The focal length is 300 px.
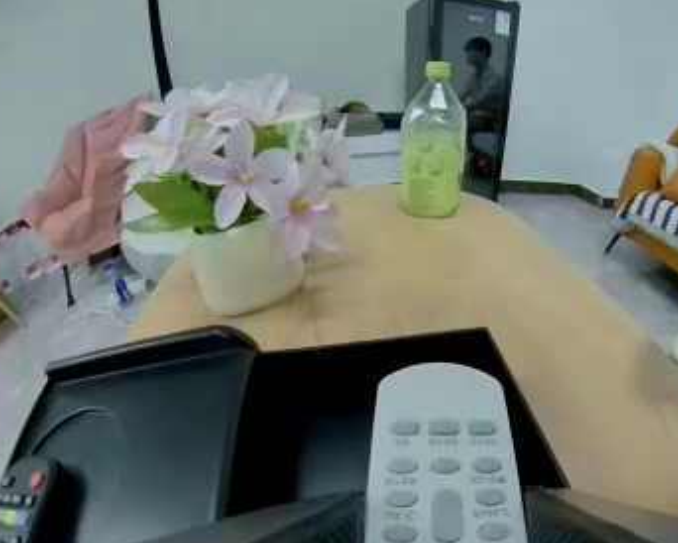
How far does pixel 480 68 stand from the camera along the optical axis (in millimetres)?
1133

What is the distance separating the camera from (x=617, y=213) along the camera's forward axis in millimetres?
962

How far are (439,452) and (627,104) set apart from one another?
103.73 inches

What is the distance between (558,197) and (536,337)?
2.22 meters

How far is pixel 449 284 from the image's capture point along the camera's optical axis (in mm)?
280

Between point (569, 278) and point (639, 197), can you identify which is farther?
point (639, 197)

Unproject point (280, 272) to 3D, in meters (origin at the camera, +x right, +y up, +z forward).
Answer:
(-0.053, 0.000, 0.288)

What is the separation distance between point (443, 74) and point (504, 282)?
28.6 centimetres

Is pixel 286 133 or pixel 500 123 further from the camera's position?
pixel 500 123

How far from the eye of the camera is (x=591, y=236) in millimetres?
1292

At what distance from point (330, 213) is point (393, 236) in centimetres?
15.8

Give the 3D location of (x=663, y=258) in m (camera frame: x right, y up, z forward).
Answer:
(1.232, 0.140, 0.758)

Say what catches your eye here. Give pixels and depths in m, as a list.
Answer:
- flowers (238, 133): 0.217 m

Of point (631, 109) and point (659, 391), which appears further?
point (631, 109)

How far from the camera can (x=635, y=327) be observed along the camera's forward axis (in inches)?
7.23

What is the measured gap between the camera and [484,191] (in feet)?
4.70

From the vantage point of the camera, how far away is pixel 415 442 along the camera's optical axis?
0.09m

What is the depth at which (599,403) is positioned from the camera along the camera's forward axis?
135mm
